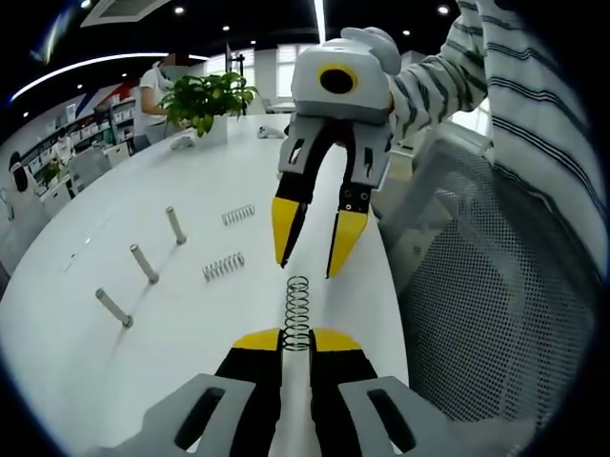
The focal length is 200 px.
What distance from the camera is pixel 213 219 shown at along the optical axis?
0.31m

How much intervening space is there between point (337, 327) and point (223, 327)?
0.11m

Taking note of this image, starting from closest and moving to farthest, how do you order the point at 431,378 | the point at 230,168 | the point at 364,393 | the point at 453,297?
the point at 364,393 < the point at 431,378 < the point at 453,297 < the point at 230,168

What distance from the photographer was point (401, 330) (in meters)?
0.17

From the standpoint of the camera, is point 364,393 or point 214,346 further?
point 214,346

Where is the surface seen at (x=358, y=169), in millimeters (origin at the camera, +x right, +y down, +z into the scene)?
(44, -49, 139)

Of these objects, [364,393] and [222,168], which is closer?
[364,393]

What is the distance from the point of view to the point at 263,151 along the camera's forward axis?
59.8 cm

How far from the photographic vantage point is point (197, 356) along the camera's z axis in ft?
0.47

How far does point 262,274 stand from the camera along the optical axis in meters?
0.22

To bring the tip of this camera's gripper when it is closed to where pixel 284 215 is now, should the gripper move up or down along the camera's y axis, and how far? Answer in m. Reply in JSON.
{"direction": "up", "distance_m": 0.073}

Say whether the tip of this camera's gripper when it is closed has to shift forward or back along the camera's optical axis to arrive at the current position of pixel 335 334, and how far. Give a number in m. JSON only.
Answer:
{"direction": "back", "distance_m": 0.024}

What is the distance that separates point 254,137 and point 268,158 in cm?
33.8

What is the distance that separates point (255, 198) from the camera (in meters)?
0.36

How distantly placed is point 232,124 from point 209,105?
0.77 meters

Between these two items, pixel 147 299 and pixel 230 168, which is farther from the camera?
pixel 230 168

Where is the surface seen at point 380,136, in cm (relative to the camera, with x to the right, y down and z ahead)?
(6.6, -8.1, 13.9)

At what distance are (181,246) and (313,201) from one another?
23.0 centimetres

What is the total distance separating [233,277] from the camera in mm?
219

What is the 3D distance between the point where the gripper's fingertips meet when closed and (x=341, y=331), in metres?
0.07

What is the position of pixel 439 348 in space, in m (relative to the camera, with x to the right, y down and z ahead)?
(0.142, 0.114, 0.143)

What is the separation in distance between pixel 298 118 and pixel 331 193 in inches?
9.08

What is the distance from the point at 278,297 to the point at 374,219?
0.20m

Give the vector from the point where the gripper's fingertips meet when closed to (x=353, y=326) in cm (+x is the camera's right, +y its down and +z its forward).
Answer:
(4.8, 2.8, 5.9)

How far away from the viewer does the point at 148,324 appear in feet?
0.52

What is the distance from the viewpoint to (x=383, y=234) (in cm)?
29.9

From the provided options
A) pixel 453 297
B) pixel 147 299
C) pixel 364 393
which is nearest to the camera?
pixel 364 393
